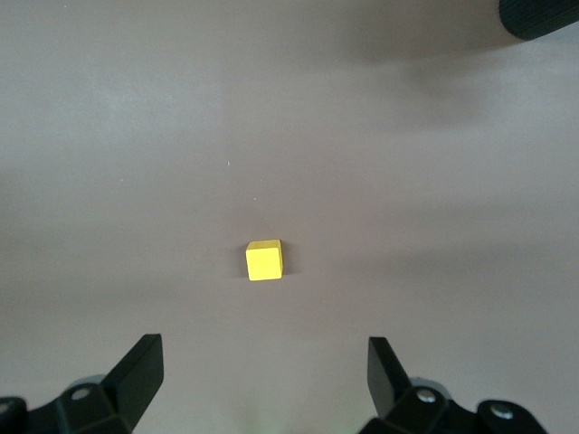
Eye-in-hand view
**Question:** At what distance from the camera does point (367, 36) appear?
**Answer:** around 50.2 centimeters

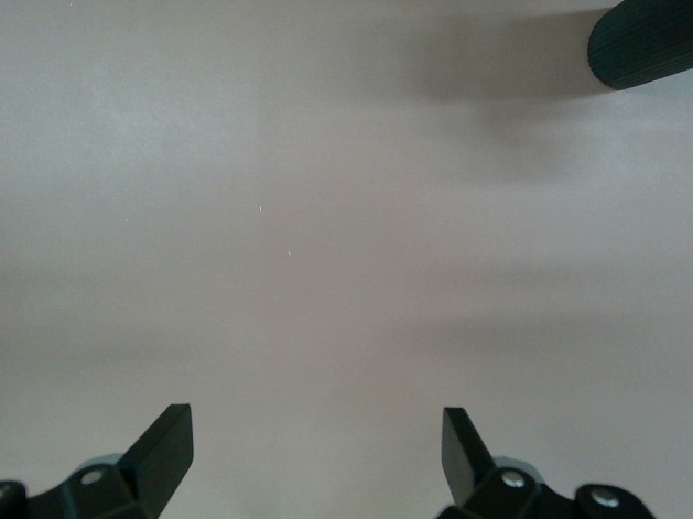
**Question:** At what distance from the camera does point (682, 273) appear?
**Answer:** around 56.5 centimeters

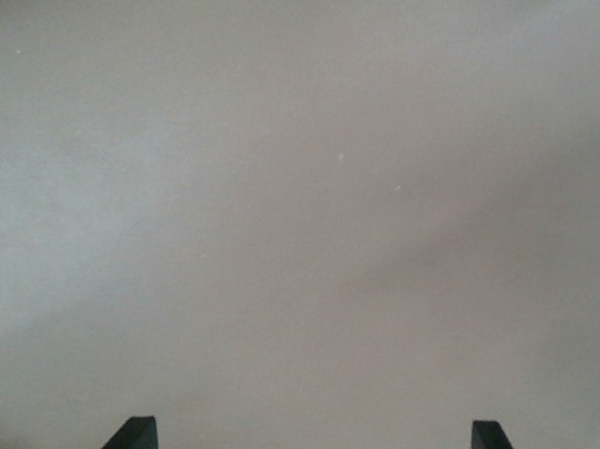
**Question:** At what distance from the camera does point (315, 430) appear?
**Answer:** around 58.8 centimeters

